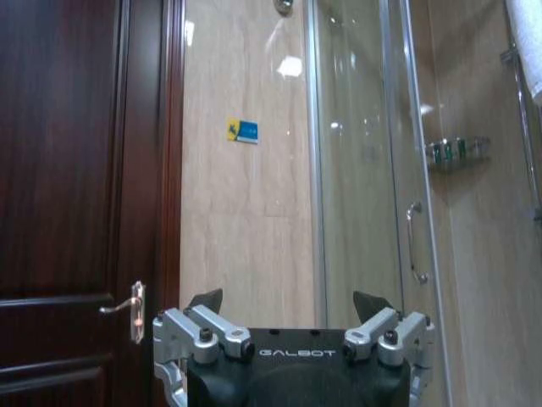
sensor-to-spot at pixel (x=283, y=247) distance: 40.2 in.
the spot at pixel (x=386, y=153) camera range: 31.6 in.
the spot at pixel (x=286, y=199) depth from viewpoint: 41.5 in.
